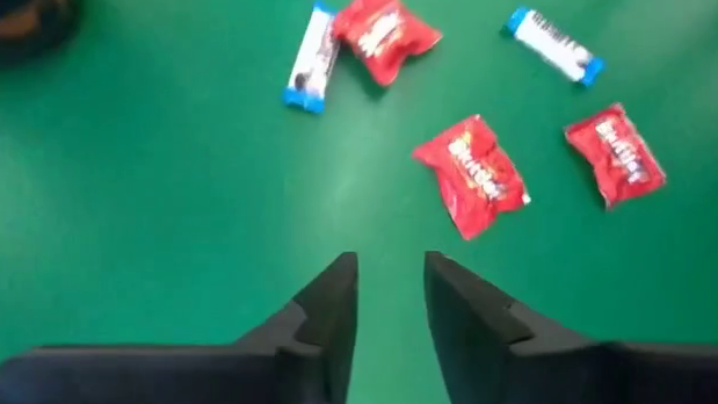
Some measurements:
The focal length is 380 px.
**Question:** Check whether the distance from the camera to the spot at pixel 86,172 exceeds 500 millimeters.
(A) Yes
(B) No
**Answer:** B

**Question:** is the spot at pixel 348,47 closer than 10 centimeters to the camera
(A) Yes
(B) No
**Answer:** B

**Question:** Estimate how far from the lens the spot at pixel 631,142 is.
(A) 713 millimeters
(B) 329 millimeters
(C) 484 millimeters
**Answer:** B

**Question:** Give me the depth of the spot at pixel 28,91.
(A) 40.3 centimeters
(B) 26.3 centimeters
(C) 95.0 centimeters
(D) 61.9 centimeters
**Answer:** B

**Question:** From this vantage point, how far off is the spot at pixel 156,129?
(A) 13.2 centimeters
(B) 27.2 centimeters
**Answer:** B

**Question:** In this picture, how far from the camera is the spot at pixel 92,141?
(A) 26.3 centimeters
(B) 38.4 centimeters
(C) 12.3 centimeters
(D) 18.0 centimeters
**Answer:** A

